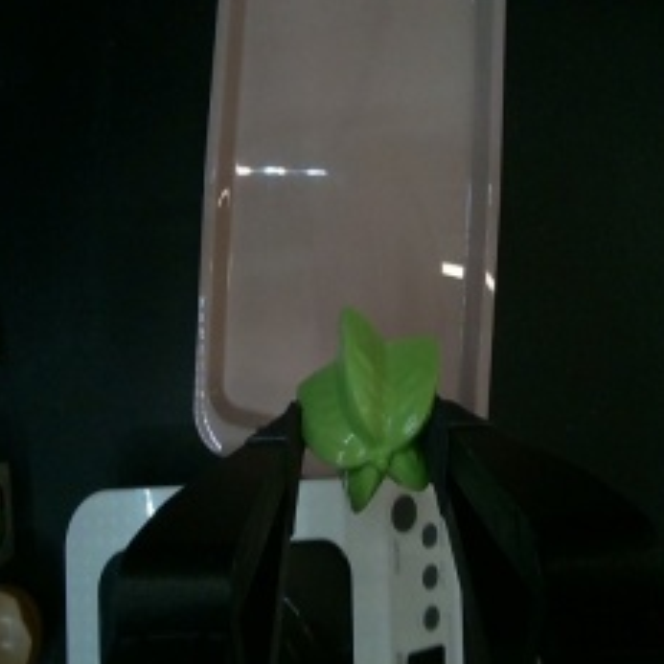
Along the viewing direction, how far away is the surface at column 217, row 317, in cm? It's 22.1 cm away.
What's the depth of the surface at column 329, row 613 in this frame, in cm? Depth: 21.1 cm.
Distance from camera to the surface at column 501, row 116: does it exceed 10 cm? Yes
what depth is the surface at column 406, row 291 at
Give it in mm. The depth is 232 mm.
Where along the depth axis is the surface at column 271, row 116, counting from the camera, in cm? Its depth is about 23.1 cm.
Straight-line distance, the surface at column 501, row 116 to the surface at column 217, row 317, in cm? About 16.5 cm apart.
